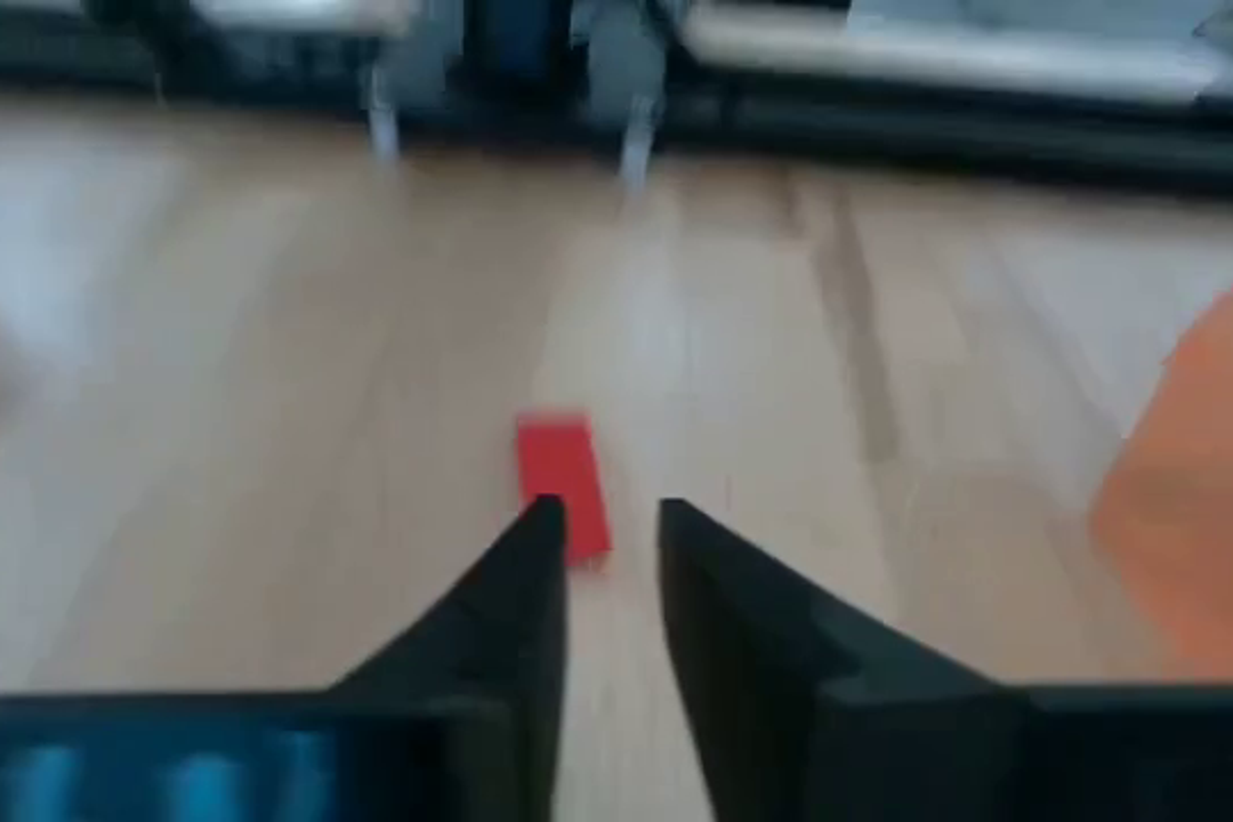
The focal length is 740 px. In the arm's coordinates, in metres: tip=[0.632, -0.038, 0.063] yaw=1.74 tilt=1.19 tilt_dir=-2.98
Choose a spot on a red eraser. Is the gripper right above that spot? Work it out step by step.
Red eraser: pixel (551, 441)
Where the gripper would land: (592, 726)
Offset right in the picture ~ -0.009 m
Offset up in the picture ~ 0.076 m
Picture right, in the arm's axes = (cos(yaw), sin(yaw)) = (cos(1.74), sin(1.74)) = (-0.168, 0.986)
Picture up, in the arm's axes = (-sin(yaw), cos(yaw)) = (-0.986, -0.168)
Move = offset right * picture right + offset up * picture up = -0.009 * (-0.168, 0.986) + 0.076 * (-0.986, -0.168) = (-0.073, -0.022) m
New position = tip + move = (0.632, -0.038) + (-0.073, -0.022) = (0.559, -0.060) m
Length of the move = sqrt((-0.073)**2 + (-0.022)**2) = 0.076 m
Lined up (within 0.02 m)? 0.076 >= 0.02, so no
